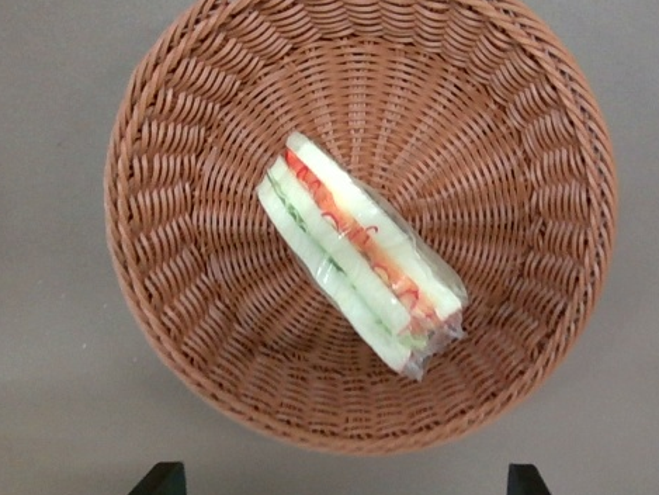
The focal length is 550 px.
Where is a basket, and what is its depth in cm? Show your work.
Pixel: (413, 68)
Opposite edges: (106, 203), (614, 203)
Apparent size = 614 - 106 = 508 px
Physical size ~ 28.6 cm
Depth = focal length * physical size / apparent size = 550 * 28.6 / 508 = 31.0 cm
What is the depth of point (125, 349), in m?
0.390
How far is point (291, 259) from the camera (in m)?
0.356
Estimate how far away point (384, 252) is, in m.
0.270
